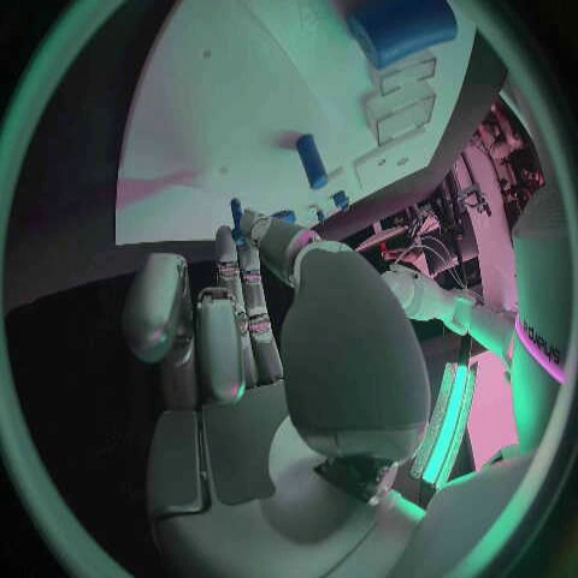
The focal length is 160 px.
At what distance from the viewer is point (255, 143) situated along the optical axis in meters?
0.11

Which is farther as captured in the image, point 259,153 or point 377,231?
point 377,231

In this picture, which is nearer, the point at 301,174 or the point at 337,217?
the point at 301,174

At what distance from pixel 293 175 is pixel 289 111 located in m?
0.08

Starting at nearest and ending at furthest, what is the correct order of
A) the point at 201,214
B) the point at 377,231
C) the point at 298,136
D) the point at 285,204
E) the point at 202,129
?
1. the point at 202,129
2. the point at 298,136
3. the point at 201,214
4. the point at 285,204
5. the point at 377,231

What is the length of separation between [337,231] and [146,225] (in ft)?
1.85

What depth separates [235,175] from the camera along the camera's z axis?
0.437 ft

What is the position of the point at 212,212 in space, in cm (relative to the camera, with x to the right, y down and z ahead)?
(-8.8, -7.4, 17.8)

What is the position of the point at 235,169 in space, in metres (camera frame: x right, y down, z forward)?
(-0.044, -0.085, 0.126)

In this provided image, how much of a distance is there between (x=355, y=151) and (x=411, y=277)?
31.9 cm

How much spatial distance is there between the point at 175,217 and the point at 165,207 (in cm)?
2.5

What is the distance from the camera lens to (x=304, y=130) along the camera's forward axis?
11.7 centimetres

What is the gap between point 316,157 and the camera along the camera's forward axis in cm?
11.3

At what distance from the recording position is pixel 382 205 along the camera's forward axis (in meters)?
0.42

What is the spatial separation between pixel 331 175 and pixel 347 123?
7.9 cm

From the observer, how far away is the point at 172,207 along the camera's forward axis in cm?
13.1

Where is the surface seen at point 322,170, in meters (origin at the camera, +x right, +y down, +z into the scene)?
(0.030, -0.074, 0.113)

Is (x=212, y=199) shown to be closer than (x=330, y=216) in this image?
Yes

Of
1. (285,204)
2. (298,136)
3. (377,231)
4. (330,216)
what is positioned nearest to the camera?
(298,136)

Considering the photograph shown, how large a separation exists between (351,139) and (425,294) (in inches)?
15.38

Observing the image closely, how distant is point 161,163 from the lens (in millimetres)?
80

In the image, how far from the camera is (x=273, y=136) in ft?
0.36

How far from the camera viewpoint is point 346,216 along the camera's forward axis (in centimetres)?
41.5
